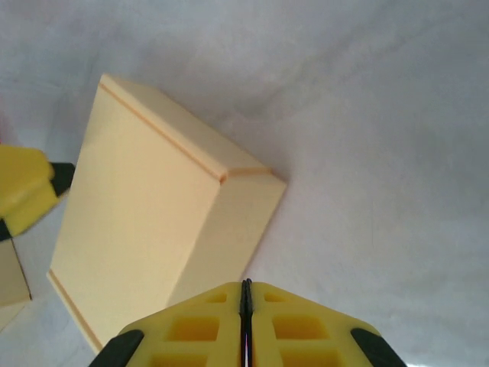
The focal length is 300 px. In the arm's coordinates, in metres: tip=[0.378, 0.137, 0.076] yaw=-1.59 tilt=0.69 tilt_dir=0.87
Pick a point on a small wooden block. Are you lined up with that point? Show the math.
Small wooden block: at (170, 208)
Spot straight below the gripper: (317, 249)
Offset right in the picture ≈ -0.053 m
Offset up in the picture ≈ 0.022 m
Picture right, in the arm's axes = (cos(yaw), sin(yaw)) = (cos(-1.59), sin(-1.59)) = (-0.019, -1.000)
Picture up, in the arm's axes = (-sin(yaw), cos(yaw)) = (1.000, -0.019)
Move = offset right × picture right + offset up × picture up = -0.053 × (-0.019, -1.000) + 0.022 × (1.000, -0.019) = (0.023, 0.053) m
New position = tip + move = (0.378, 0.137) + (0.023, 0.053) = (0.401, 0.190) m
Length of the move = √(0.023² + 0.053²) = 0.058 m
Lined up (within 0.02 m)? 0.058 ≥ 0.02, so no
